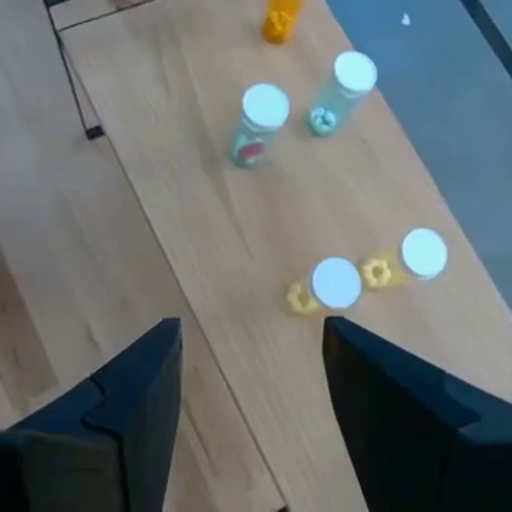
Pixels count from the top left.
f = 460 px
The fingertips would draw even with the cap at (336, 275) after a forward move of 12.6 centimeters.
I need to move sideways to line up with the orange bottle, and the move is 3.0 centimeters to the right.
To line the gripper up with the cap at (336, 275), it needs to move 5.1 centimeters to the right.
Seen from the wrist camera, the orange bottle sits off the gripper axis vertically, at 9.3 centimeters up.
